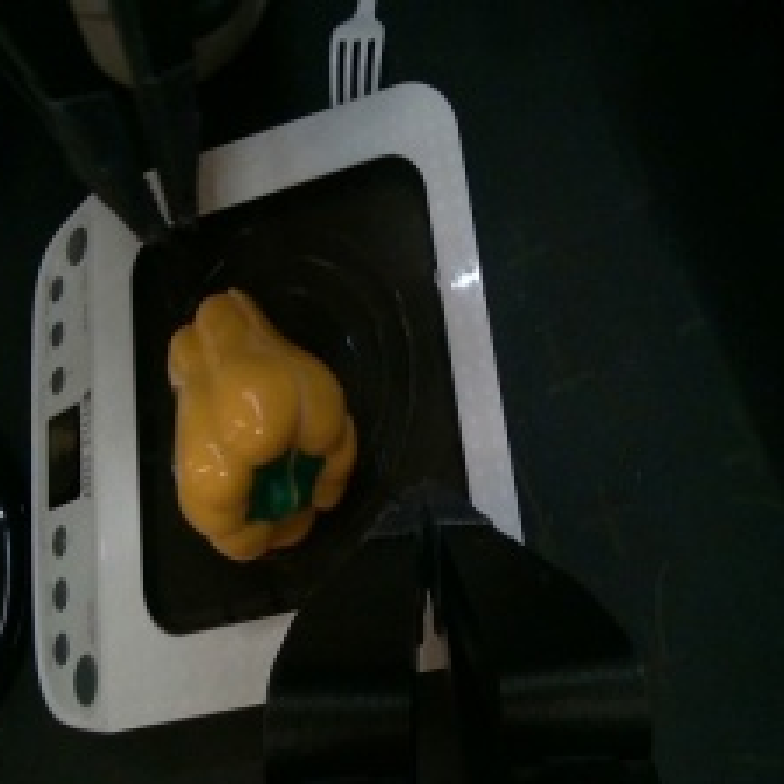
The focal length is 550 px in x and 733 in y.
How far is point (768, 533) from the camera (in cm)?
18.5
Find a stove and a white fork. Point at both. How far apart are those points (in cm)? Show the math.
Stove: pixel (463, 281), depth ≈ 18.7 cm
White fork: pixel (355, 47), depth ≈ 24.4 cm
Difference across the image ≈ 10.1 cm
Depth difference = 24.4 - 18.7 = 5.7 cm
Straight-line distance = √(difference across the image² + depth difference²) = √(10.1² + 5.7²) = 11.6 cm
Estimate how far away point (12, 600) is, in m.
0.22
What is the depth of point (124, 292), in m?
0.21
